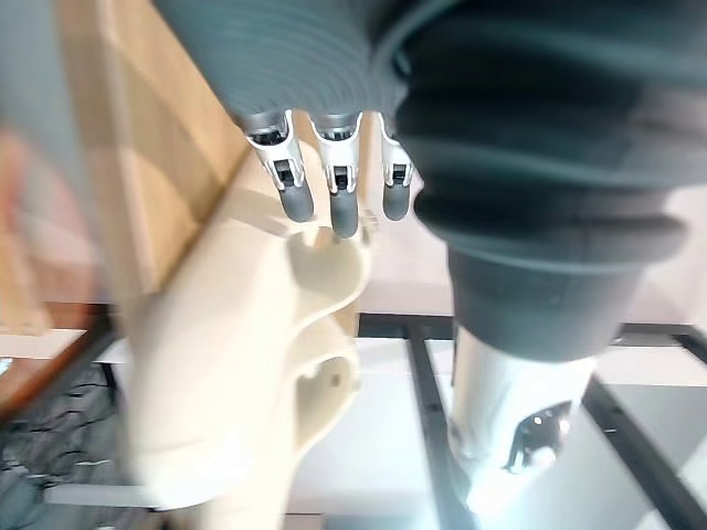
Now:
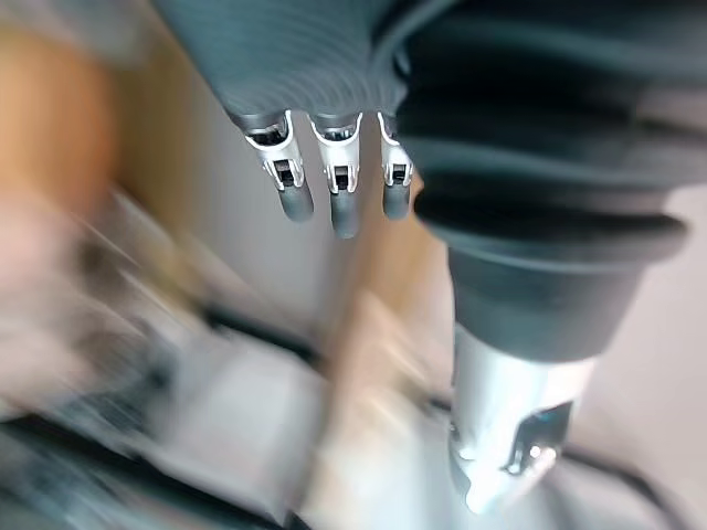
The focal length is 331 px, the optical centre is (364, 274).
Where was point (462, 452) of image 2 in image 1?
on the gripper
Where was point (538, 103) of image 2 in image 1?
on the gripper
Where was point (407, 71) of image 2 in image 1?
on the gripper
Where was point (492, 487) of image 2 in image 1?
on the gripper
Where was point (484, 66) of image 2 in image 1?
on the gripper
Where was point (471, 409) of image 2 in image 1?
on the gripper
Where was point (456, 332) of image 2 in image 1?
on the gripper
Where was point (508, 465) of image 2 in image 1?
on the gripper
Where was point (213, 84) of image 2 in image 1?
on the gripper
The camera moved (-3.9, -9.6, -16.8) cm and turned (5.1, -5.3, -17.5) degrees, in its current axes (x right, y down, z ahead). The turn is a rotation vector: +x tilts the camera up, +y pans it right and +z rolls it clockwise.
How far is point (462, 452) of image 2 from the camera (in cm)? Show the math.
In image 1: it moves with the camera, so can't triangulate
Estimated depth ≈ 7.8 cm
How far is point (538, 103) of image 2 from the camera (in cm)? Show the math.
In image 1: it moves with the camera, so can't triangulate
Estimated depth ≈ 4.4 cm
